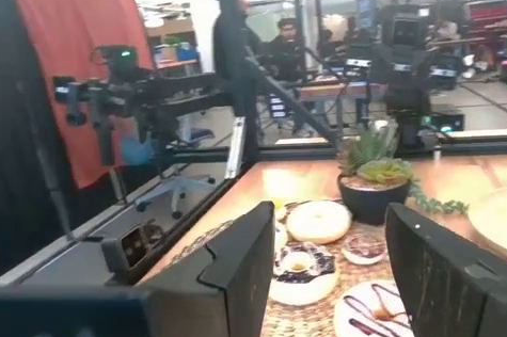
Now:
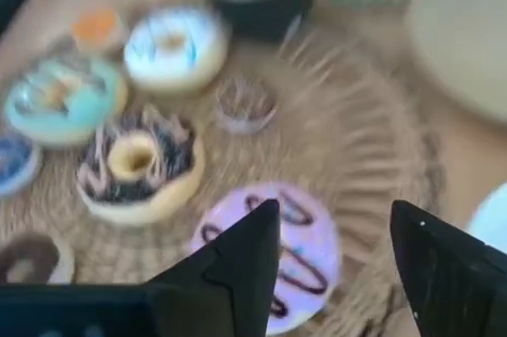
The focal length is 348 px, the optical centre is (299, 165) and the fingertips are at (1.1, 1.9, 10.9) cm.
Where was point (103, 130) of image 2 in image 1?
[280, 249]
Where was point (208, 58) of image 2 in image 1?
[339, 224]
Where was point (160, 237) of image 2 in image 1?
[308, 315]
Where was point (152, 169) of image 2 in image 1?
[310, 267]
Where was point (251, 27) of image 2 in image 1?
[365, 209]
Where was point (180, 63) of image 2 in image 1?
[323, 224]
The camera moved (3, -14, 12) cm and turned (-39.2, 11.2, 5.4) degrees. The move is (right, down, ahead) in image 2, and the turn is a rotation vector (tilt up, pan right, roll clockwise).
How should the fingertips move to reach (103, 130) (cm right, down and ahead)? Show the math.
Match in image 1: (280, 249)
Lens distortion: small
Corrected for the turn = (280, 249) rotated by (39.2, -11.2, -5.4) degrees = (200, 2)
Disparity in y = 2 − 130 = -128 px
Pixels from centre = 2 − 165 = -163 px
Depth = (focal length × move down − pixels from centre × move ahead) ÷ disparity = (348 × (-14) − (-163) × 12) ÷ (-128) = (-4872 − (-1956)) ÷ (-128) = -2916 ÷ (-128) = 22.8 cm
Right of the camera = (x − centre x) × depth ÷ focal length = (103 − 299) × 22.8 ÷ 348 = -12.8 cm
Down from the camera = (y − centre y) × depth ÷ focal length = (130 − 165) × 22.8 ÷ 348 = -2.3 cm
Offset = (right, down, depth) − fingertips = (-12.8, -2.3, 22.8) − (1.1, 1.9, 10.9) = (-13.9, -4.2, 11.9) cm
Would the fingertips close on that exact spot? no
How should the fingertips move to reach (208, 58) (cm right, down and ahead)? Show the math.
Match in image 1: (339, 224)
Lens distortion: small
Corrected for the turn = (339, 224) rotated by (39.2, -11.2, -5.4) degrees = (262, -34)
Disparity in y = -34 − 58 = -92 px
Pixels from centre = -34 − 165 = -199 px
Depth = (focal length × move down − pixels from centre × move ahead) ÷ disparity = (348 × (-14) − (-199) × 12) ÷ (-92) = (-4872 − (-2388)) ÷ (-92) = -2484 ÷ (-92) = 27.0 cm
Right of the camera = (x − centre x) × depth ÷ focal length = (208 − 299) × 27.0 ÷ 348 = -7.1 cm
Down from the camera = (y − centre y) × depth ÷ focal length = (58 − 165) × 27.0 ÷ 348 = -8.3 cm
Offset = (right, down, depth) − fingertips = (-7.1, -8.3, 27.0) − (1.1, 1.9, 10.9) = (-8.2, -10.2, 16.1) cm
Would the fingertips close on that exact spot? no
